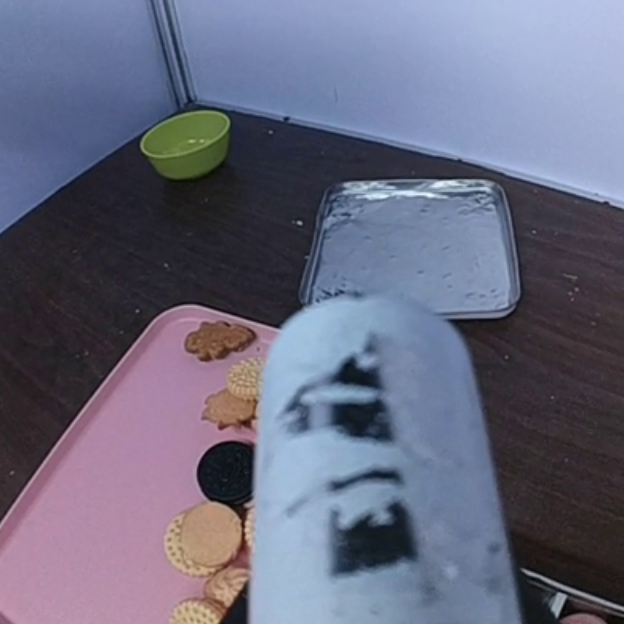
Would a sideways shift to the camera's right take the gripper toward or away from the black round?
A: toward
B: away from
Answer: B
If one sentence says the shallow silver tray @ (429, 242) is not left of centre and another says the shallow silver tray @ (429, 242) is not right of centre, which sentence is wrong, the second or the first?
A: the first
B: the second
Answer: B
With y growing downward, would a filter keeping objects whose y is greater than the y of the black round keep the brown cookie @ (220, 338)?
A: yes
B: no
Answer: B
